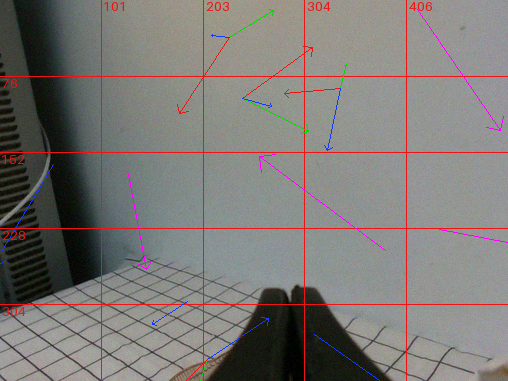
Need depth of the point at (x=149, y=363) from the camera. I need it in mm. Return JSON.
{"result_mm": 679}
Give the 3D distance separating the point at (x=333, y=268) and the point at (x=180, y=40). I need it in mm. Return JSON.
{"result_mm": 462}
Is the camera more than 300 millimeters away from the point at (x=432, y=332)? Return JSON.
{"result": true}
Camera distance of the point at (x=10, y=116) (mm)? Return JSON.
{"result_mm": 1040}
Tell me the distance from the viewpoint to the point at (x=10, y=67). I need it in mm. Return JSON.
{"result_mm": 1041}
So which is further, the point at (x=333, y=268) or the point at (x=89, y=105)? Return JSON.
{"result": "point at (x=89, y=105)"}
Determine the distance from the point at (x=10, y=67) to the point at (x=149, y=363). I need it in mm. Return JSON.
{"result_mm": 717}
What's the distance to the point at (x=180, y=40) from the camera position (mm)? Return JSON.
{"result_mm": 833}
